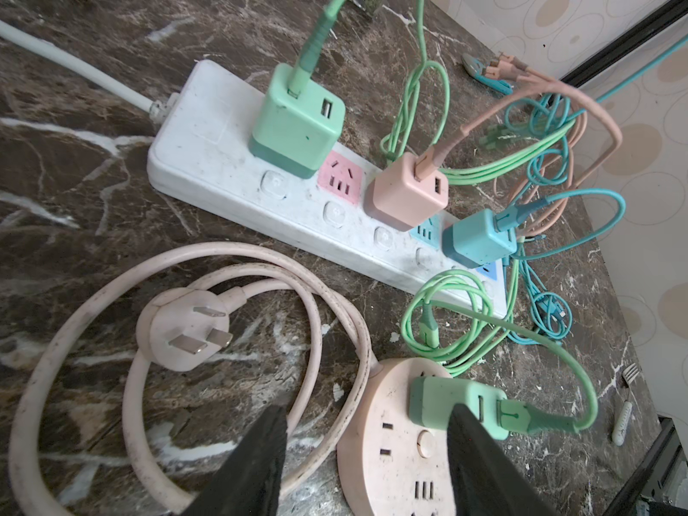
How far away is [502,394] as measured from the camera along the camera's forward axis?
16.4 centimetres

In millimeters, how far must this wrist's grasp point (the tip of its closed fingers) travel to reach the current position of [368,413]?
83

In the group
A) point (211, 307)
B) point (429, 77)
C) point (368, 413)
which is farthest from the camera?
point (429, 77)

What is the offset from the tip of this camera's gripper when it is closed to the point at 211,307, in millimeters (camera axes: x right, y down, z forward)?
(-69, -29, 51)

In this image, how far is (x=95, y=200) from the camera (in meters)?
0.16

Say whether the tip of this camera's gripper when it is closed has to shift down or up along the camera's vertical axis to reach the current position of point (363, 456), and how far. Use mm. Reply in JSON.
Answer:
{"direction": "down", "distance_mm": 52}

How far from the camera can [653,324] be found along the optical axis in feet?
1.80

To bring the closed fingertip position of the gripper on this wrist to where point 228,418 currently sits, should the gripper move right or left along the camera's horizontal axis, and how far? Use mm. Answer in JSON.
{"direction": "left", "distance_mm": 67}

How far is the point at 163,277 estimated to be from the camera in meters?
0.16

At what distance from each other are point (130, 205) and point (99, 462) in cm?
11.3

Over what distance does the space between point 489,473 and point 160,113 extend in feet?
0.69

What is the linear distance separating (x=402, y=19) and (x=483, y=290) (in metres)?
0.37

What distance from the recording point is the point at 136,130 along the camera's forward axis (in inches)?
6.94

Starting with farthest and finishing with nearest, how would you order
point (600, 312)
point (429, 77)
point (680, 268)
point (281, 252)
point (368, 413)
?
point (680, 268)
point (600, 312)
point (429, 77)
point (281, 252)
point (368, 413)

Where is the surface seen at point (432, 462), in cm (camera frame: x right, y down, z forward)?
(5.8, 12.2, 18.1)

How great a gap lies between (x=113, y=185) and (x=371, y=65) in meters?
0.27

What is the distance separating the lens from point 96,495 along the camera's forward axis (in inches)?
5.04

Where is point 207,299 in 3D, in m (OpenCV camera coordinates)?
(-0.065, 0.019, 0.145)

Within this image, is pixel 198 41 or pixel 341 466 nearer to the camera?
pixel 341 466

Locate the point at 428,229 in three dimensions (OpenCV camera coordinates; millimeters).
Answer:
(73, -23, 243)

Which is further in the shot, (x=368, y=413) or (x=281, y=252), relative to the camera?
(x=281, y=252)

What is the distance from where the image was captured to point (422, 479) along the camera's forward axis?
0.17 metres

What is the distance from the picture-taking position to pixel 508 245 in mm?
216

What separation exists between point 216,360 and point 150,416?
0.03 metres

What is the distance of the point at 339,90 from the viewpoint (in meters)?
0.28

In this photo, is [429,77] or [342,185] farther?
[429,77]

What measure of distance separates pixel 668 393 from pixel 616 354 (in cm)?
21.0
